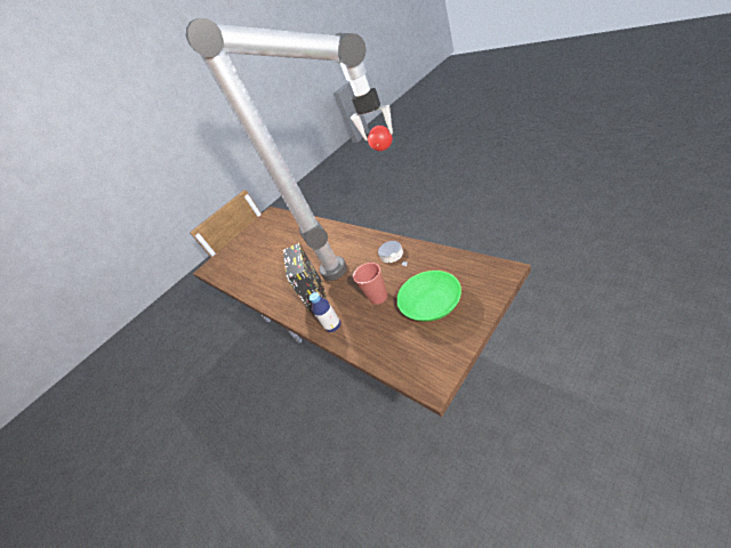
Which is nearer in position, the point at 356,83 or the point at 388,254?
the point at 356,83

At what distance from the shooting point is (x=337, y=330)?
1187 millimetres

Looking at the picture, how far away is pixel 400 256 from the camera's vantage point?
1317mm

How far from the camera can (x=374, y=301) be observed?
1199mm

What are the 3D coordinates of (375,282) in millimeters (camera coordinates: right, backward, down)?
(29, -1132, 26)

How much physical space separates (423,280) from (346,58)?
655 millimetres

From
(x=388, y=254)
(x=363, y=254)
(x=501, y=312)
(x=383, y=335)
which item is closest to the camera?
(x=501, y=312)

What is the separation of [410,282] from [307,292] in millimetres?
326

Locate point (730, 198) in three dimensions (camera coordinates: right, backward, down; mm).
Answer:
(2003, -2070, -417)

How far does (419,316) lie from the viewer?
3.603ft

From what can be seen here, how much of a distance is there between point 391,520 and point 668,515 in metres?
0.98

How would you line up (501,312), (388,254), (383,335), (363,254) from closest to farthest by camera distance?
1. (501,312)
2. (383,335)
3. (388,254)
4. (363,254)

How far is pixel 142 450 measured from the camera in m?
2.27

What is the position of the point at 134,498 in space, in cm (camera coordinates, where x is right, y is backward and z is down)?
(-125.9, -205.4, 122.2)

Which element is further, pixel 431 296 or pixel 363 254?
pixel 363 254

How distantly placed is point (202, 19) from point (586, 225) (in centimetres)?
225.5

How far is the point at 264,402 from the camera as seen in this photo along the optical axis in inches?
86.71

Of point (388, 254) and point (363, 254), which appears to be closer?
point (388, 254)

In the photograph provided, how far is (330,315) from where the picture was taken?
3.778 feet

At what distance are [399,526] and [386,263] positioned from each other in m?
1.08

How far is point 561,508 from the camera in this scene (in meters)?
1.39

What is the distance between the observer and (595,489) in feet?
4.56

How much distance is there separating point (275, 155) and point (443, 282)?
0.61 m
